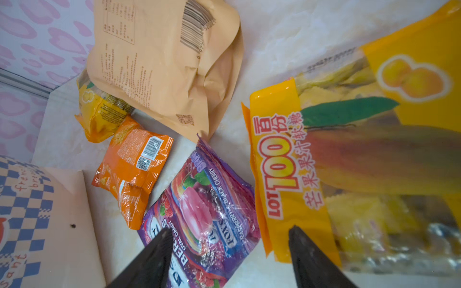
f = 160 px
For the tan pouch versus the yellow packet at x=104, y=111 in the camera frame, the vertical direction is up.
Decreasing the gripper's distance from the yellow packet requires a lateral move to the left.
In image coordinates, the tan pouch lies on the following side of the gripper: left.
